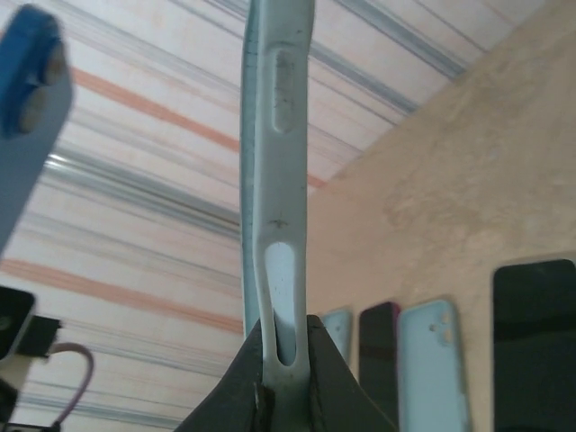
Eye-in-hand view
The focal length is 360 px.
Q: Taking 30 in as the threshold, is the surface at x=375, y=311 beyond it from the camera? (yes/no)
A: No
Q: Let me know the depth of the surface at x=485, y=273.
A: It's about 0.334 m away.
